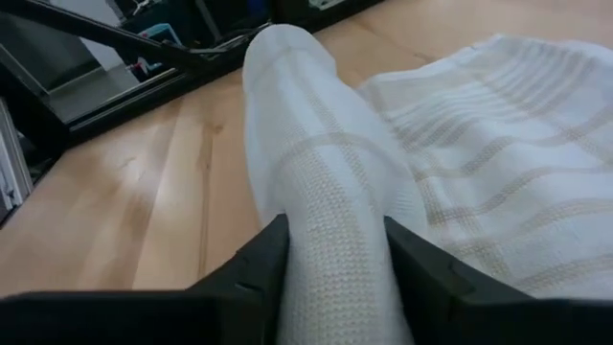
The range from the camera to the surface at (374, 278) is 7 centimetres.
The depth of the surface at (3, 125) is 35 centimetres.
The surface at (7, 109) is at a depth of 36 centimetres.
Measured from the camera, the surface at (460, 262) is 7 centimetres away.
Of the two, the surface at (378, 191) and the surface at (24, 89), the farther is the surface at (24, 89).
